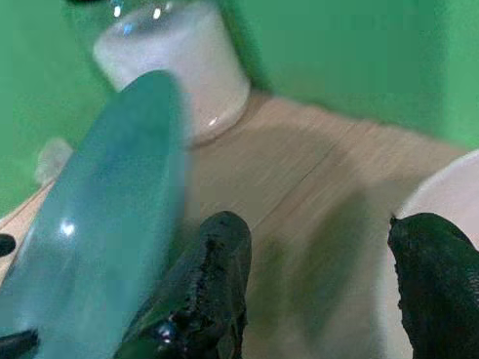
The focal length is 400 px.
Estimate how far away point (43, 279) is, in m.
0.271
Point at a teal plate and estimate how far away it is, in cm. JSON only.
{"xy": [89, 223], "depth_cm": 27.1}
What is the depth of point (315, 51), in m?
0.297
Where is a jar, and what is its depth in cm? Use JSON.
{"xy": [142, 20], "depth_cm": 28.2}
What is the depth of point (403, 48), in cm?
24.3
